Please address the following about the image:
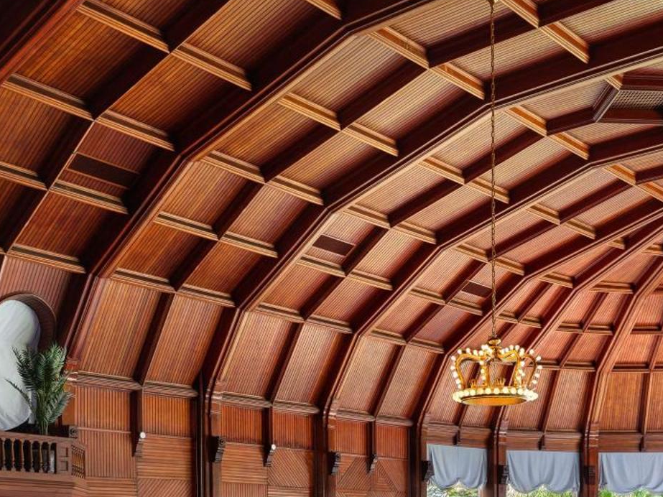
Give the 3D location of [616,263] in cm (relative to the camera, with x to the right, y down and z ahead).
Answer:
(714, 37, 2754)

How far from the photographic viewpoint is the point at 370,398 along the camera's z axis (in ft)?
91.4

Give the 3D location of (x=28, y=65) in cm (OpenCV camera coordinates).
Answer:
(-444, -266, 1701)

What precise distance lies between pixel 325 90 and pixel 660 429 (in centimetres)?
1803

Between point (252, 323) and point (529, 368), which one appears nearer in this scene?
point (529, 368)

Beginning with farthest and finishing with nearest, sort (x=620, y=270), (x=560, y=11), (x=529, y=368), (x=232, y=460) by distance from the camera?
(x=620, y=270), (x=232, y=460), (x=529, y=368), (x=560, y=11)

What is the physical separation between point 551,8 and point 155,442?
1187cm

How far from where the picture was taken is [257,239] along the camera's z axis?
22681mm

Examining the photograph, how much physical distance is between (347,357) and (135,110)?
9.77 meters

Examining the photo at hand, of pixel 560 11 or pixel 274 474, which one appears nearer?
pixel 560 11

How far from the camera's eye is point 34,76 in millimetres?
17283

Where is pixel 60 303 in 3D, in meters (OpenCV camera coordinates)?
(-5.03, 1.05, 21.15)

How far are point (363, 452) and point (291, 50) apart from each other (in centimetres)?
1309

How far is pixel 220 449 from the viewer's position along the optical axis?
23.5 m

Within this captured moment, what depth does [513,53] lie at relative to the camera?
18466 mm

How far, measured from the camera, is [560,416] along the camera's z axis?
3175 centimetres

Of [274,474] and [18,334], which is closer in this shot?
[18,334]

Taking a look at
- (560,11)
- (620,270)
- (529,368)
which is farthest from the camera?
(620,270)

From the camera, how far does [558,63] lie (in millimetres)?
18576

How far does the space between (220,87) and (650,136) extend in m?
8.63

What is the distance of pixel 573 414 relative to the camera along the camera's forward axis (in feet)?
105

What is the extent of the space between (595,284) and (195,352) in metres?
11.3

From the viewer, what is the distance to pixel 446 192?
22968 millimetres
